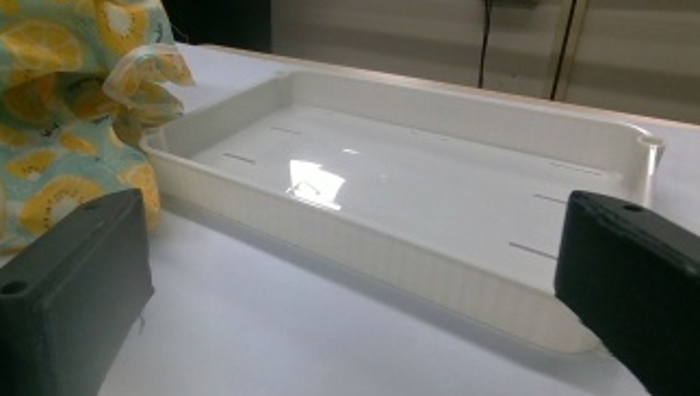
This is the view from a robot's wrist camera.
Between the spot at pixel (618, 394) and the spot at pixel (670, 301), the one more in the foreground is the spot at pixel (670, 301).
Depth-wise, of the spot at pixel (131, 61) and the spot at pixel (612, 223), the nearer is the spot at pixel (612, 223).
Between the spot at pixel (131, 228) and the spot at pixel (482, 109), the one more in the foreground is the spot at pixel (131, 228).
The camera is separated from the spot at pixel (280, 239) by 29 cm.
